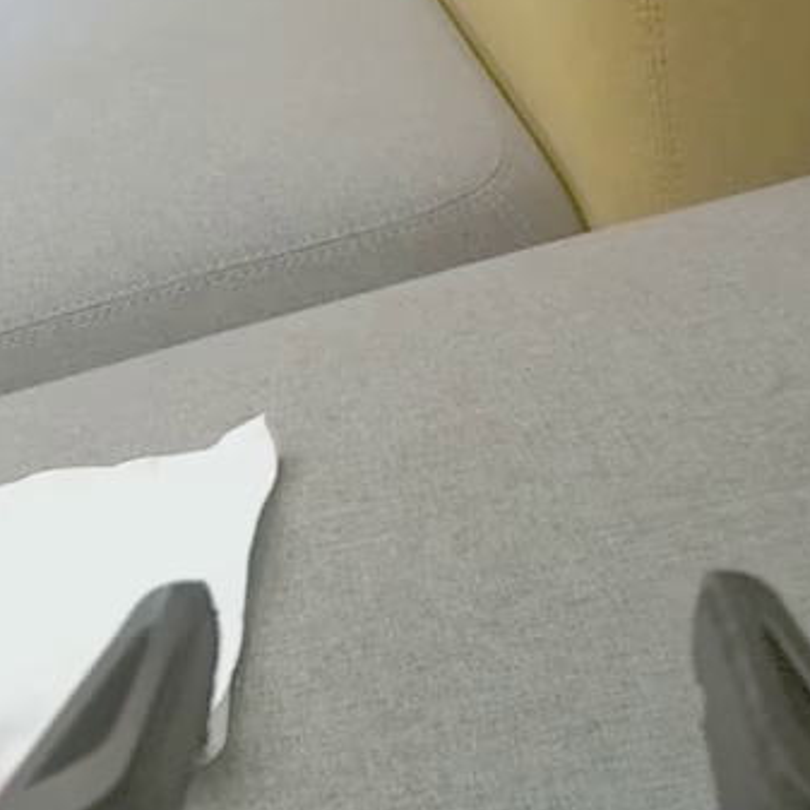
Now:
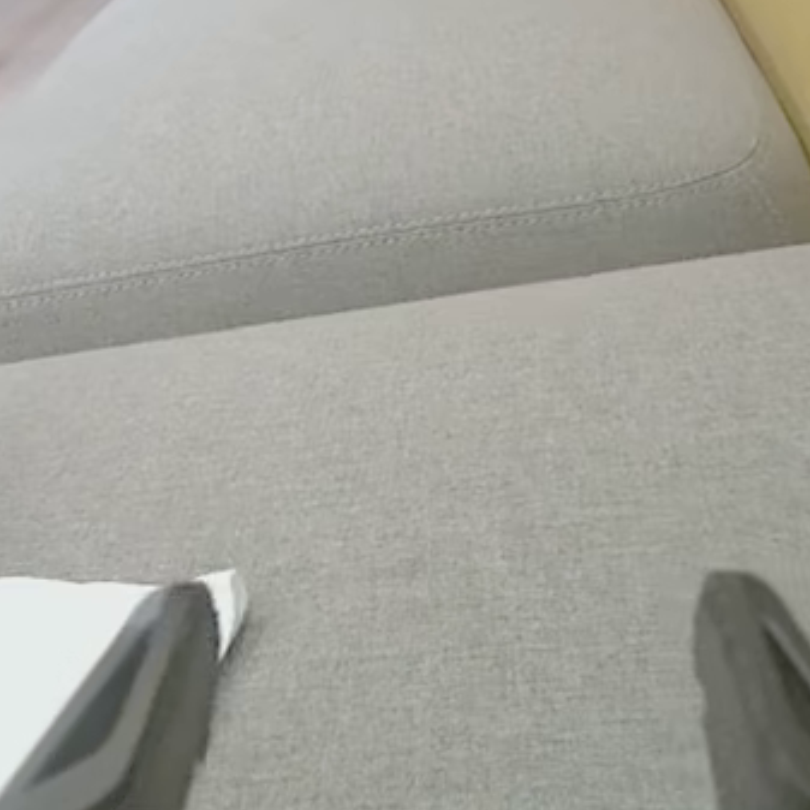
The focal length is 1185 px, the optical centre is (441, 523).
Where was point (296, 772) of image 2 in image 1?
out of view
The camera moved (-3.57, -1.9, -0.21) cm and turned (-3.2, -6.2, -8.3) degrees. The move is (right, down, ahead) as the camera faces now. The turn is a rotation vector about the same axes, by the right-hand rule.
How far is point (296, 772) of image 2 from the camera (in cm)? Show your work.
In image 1: out of view, so can't triangulate
Depth by eye ~ 26.2 cm
